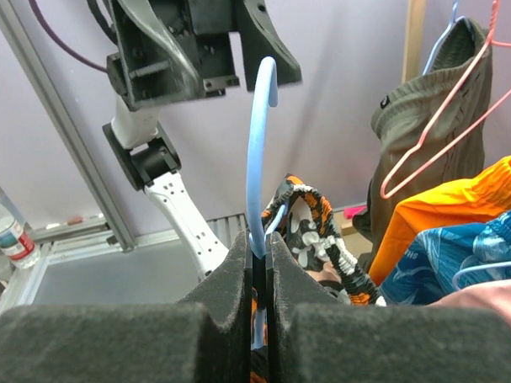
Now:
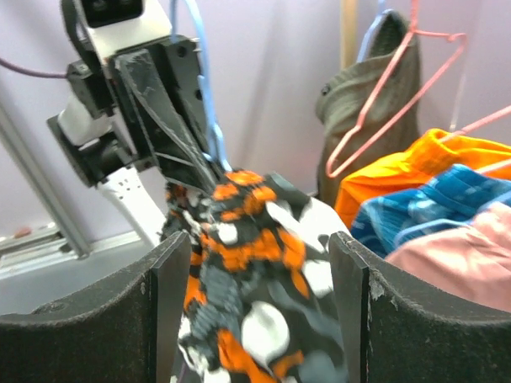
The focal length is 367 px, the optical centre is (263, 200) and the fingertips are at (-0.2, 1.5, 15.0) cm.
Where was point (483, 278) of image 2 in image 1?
out of view
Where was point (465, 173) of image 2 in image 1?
out of view
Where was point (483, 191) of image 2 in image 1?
out of view
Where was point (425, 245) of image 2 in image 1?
[491, 290]
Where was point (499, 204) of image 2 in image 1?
out of view
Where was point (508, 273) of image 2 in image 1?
out of view
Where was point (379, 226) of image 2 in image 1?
[435, 259]
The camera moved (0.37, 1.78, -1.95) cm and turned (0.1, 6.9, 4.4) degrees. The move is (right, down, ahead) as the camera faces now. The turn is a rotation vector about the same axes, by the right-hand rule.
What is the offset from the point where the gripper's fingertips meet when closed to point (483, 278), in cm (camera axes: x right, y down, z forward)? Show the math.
Same point in image 1: out of view, so can't triangulate
Depth ≈ 28.7 cm
Right of the camera ≈ 17.4 cm
Down from the camera ≈ 6.1 cm
From the fingertips = (right, down, depth) − fingertips = (17.4, 6.1, 28.7) − (-0.2, 1.5, 15.0) = (17.6, 4.6, 13.7) cm
Is that point where the fingertips would close? no
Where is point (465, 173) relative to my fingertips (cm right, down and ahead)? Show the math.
Same point in image 1: out of view, so can't triangulate
Depth ≈ 32.1 cm
Right of the camera ≈ 17.9 cm
Down from the camera ≈ -2.4 cm
From the fingertips = (right, down, depth) − fingertips = (17.9, -2.4, 32.1) − (-0.2, 1.5, 15.0) = (18.1, -3.9, 17.1) cm
Is that point where the fingertips would close? no
